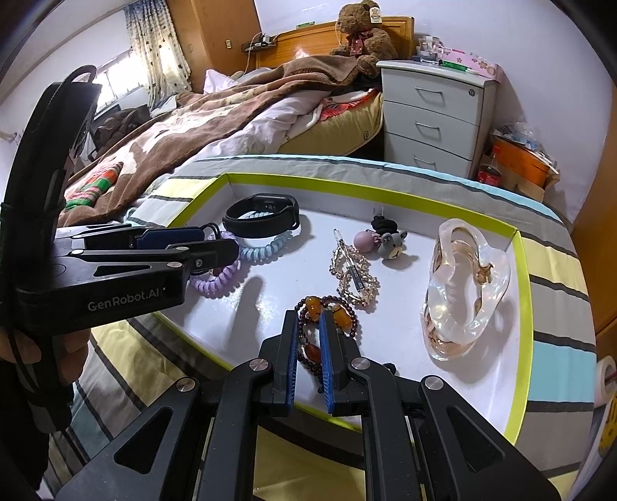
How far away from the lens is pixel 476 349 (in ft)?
0.365

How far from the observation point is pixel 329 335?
3.70 inches

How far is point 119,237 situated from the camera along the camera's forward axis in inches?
5.09

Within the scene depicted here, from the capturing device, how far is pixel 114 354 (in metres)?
0.145

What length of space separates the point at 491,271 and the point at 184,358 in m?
0.202

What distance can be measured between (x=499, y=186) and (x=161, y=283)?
1078 millimetres

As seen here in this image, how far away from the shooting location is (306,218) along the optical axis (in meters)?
0.204

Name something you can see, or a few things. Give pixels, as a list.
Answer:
- bead bracelet [328, 308]

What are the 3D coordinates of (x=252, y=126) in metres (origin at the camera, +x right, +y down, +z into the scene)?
(-0.144, -0.352, 0.548)

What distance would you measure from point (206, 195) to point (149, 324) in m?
0.134

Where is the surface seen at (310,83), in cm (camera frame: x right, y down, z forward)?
(1.2, -62.0, 66.6)

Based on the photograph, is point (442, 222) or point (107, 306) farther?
point (442, 222)

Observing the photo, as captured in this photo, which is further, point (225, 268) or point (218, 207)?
point (218, 207)

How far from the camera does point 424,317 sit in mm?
128

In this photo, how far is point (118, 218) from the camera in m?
0.430

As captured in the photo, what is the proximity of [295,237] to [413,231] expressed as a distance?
9.6 cm

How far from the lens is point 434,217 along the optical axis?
0.158 meters

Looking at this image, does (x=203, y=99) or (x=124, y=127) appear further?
(x=124, y=127)
